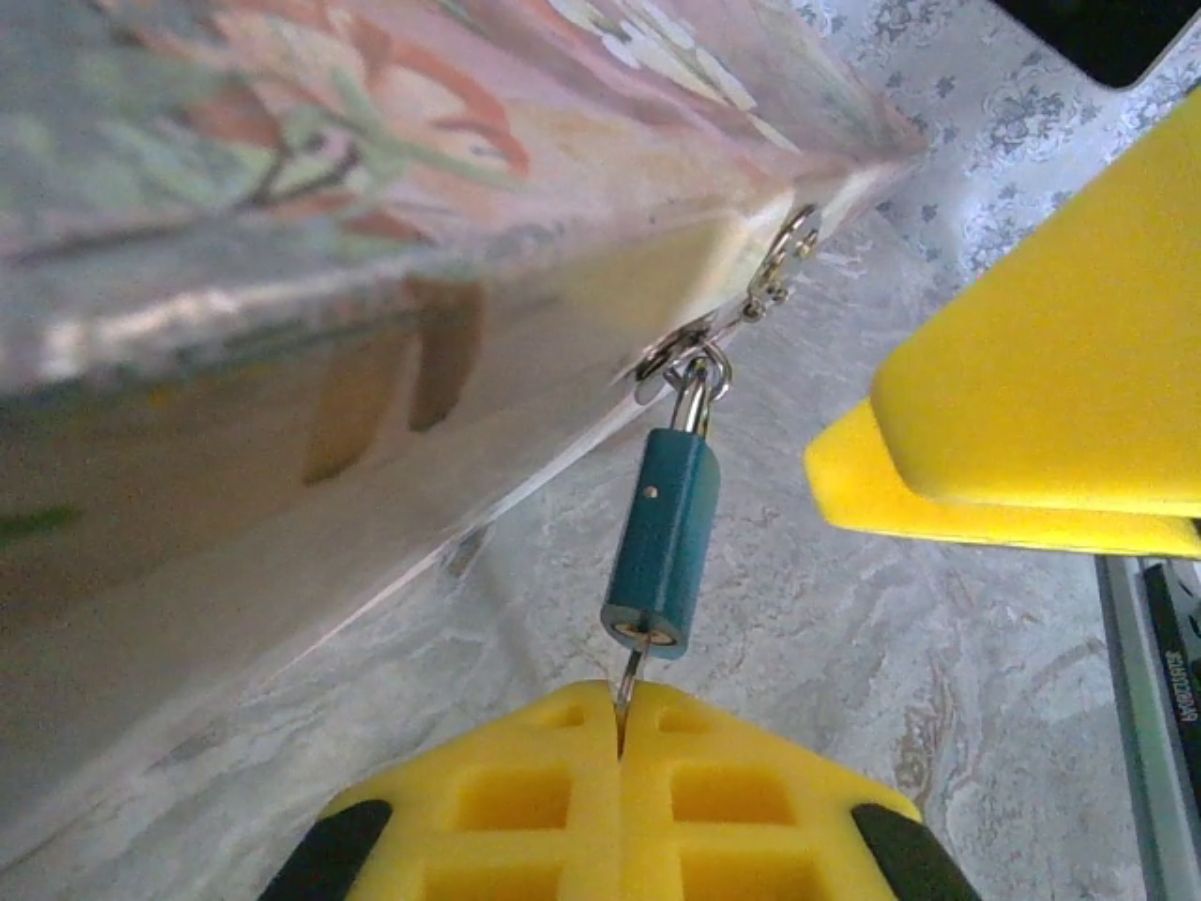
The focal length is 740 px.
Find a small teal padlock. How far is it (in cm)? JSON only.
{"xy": [648, 609], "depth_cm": 8.9}
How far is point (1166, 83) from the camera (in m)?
0.468
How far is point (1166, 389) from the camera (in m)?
0.066
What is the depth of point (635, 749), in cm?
7.3
